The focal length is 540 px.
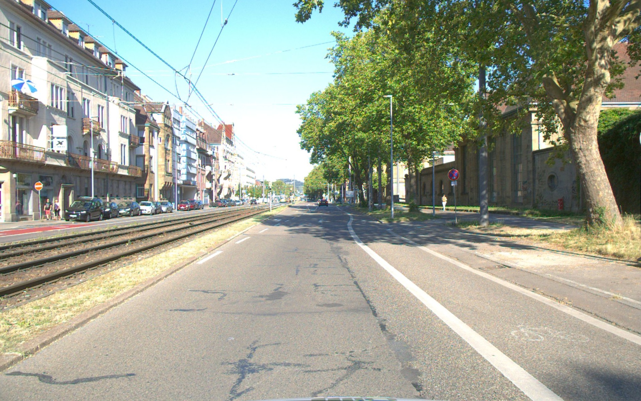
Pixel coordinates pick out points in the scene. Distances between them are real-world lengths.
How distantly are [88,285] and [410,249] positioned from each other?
10.6 m

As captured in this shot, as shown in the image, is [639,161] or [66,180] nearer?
[639,161]

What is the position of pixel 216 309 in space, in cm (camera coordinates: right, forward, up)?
(-151, 745, -147)

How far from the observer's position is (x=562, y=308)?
814 cm

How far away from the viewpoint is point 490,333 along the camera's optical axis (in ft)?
20.8

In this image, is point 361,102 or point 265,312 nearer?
point 265,312

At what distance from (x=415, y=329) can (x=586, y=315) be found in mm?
2773

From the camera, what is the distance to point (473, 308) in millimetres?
7827

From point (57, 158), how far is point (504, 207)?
3845cm

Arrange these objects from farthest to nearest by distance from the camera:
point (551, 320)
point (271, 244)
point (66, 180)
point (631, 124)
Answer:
1. point (66, 180)
2. point (631, 124)
3. point (271, 244)
4. point (551, 320)

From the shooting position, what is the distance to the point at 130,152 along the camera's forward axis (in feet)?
226

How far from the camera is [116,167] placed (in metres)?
62.0

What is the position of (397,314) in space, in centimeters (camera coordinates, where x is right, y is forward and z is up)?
(96, 722, -150)

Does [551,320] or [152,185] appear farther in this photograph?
[152,185]

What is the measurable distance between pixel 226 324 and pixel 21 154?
42.3m

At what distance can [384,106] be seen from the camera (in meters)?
42.3

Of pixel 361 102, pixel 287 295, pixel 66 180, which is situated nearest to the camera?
pixel 287 295

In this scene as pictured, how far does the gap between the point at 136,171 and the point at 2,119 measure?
2960 centimetres

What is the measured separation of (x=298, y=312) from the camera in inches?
288

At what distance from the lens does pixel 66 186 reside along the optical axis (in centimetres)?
4944

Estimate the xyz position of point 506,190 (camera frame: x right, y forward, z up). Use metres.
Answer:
(16.54, 49.19, 0.58)

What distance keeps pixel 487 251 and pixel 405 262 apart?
3.56 meters

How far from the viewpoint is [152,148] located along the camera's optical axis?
7912 centimetres
